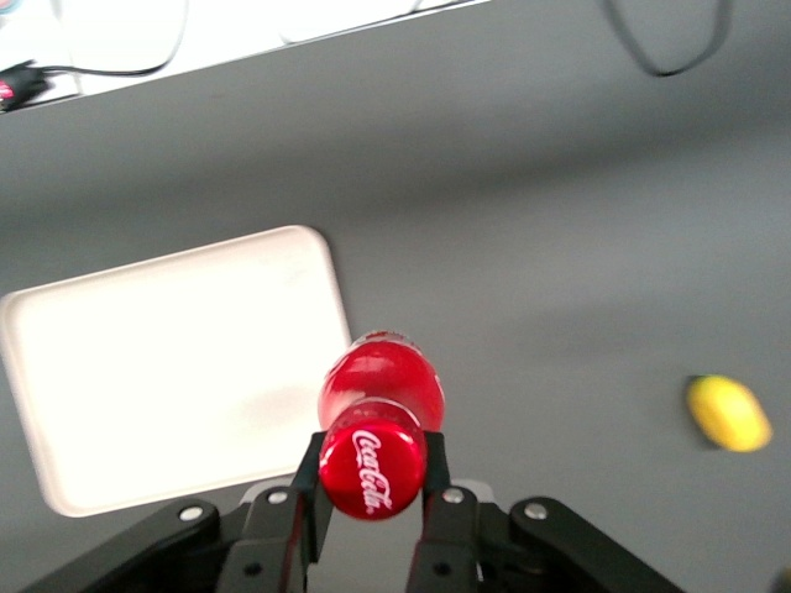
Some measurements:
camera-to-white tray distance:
52 cm
